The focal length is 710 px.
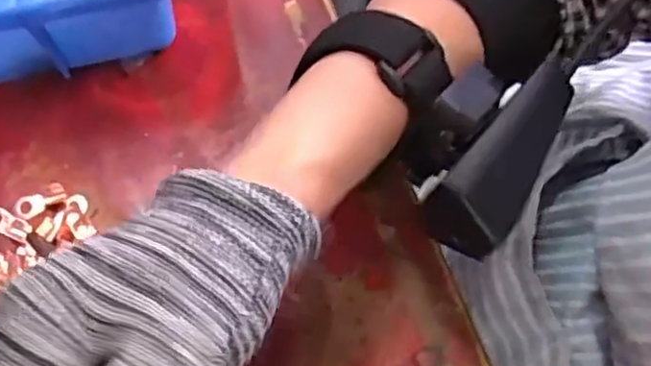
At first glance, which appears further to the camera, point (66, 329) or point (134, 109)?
point (134, 109)

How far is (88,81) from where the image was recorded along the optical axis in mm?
343

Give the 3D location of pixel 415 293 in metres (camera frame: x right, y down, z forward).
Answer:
(0.039, 0.048, 0.312)

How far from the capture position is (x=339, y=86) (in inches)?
9.51

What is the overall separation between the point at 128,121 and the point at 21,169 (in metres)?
0.056

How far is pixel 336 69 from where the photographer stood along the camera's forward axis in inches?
9.69

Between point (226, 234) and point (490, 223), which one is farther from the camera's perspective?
point (490, 223)

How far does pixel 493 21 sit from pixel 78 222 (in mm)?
198

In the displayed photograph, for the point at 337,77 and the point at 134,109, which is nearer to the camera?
the point at 337,77

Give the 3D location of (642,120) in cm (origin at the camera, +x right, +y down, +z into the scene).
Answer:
(15.7, -3.1, 37.6)

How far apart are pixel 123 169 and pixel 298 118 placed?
0.132 m

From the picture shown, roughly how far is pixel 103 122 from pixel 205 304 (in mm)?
184

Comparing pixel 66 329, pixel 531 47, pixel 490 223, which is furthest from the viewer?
pixel 531 47

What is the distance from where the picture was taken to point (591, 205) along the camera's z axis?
0.361 metres

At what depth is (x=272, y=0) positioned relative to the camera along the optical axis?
1.191 feet

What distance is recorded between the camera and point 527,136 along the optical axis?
0.799 feet

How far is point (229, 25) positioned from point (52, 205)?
0.407ft

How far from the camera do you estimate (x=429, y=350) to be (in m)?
0.302

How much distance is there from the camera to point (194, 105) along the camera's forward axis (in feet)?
1.121

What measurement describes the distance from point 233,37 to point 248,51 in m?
0.011

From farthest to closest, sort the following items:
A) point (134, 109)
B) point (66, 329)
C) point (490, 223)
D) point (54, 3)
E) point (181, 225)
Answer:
point (134, 109), point (54, 3), point (490, 223), point (181, 225), point (66, 329)

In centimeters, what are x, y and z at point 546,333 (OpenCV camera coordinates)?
(10.5, 7.2, 34.9)

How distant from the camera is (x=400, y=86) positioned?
9.67 inches
